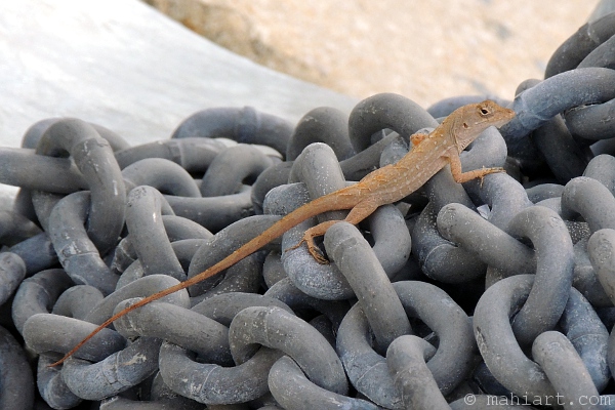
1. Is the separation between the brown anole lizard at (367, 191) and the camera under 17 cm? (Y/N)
N.
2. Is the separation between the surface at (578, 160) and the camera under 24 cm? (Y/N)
N.
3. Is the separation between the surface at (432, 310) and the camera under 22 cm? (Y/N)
N.
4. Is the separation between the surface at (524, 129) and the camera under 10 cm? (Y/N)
N.
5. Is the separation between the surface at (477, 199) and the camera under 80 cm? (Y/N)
Y.
